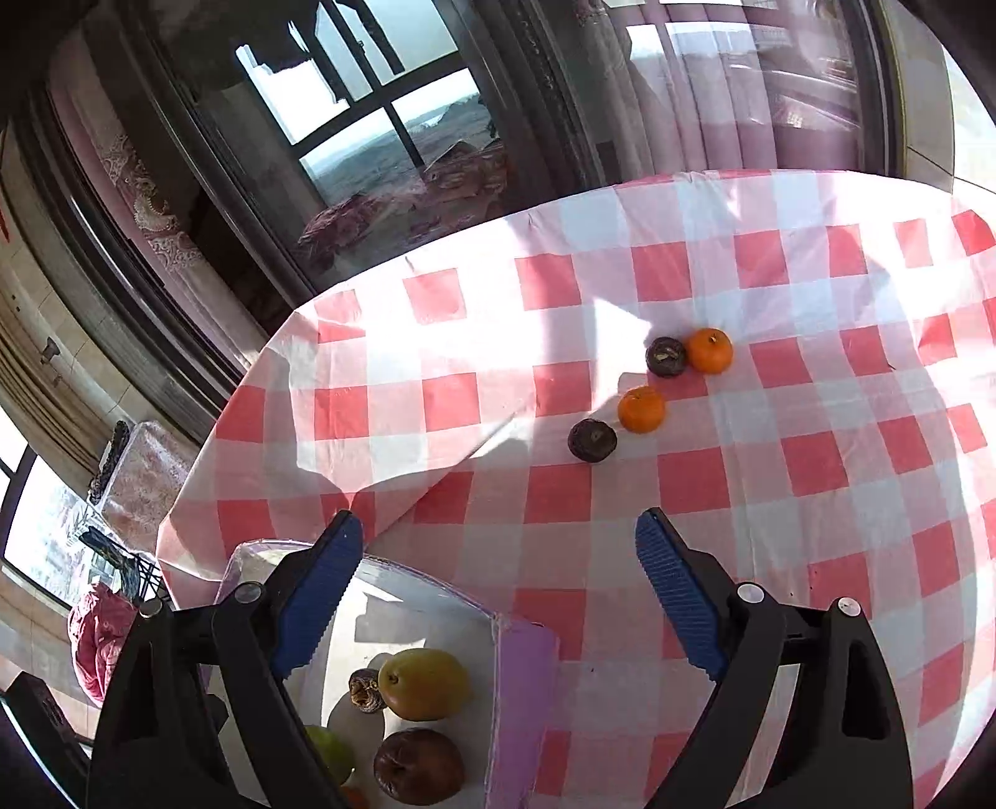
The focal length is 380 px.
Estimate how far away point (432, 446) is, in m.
0.37
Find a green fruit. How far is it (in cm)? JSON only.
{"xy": [423, 684], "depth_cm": 20.1}
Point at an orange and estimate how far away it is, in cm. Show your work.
Location: (641, 408)
Edge pixels: (641, 387), (641, 433)
Apparent span = 433 − 387 = 46 px
Actual span ≈ 3.9 cm
Distance from the camera = focal length × actual span / apparent span = 380 × 3.9 / 46 = 32.2 cm
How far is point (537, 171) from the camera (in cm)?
37.8
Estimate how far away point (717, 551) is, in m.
0.23
